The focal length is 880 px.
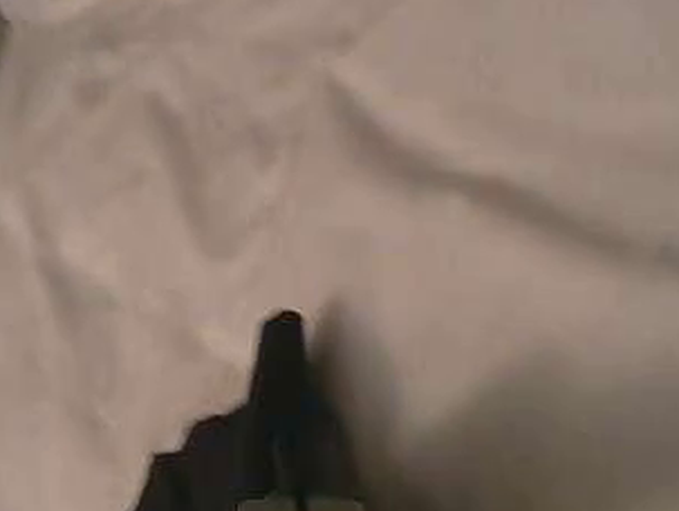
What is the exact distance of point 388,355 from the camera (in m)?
0.297

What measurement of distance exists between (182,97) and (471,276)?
314 millimetres

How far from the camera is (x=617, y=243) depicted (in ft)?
0.779

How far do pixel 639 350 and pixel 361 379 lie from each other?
0.107 meters

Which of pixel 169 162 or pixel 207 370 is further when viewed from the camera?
pixel 169 162

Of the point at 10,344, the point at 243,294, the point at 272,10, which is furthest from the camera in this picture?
the point at 10,344

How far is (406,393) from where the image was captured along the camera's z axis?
28.4cm

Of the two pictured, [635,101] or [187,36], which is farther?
[187,36]

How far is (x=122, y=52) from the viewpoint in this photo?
2.196 feet

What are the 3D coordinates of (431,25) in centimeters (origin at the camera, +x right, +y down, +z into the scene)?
(3.3, -8.5, 33.8)

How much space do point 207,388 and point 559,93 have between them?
0.212 metres

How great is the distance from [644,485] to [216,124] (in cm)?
33.7

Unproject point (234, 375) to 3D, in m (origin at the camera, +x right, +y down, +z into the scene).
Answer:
(-0.047, 0.053, 0.385)

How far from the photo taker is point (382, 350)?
0.984ft

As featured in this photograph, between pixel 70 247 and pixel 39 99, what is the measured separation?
24.9 cm

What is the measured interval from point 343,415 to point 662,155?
5.26 inches

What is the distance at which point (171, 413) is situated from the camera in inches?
16.58

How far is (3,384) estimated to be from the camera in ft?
1.997

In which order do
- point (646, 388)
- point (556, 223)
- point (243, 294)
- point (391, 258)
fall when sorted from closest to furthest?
point (646, 388), point (556, 223), point (391, 258), point (243, 294)

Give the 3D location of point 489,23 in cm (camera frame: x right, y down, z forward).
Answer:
(5.0, -7.8, 31.1)

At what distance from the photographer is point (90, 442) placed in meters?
0.478

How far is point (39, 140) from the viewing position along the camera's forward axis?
0.731 meters

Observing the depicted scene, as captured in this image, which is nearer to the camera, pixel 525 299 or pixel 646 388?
pixel 646 388
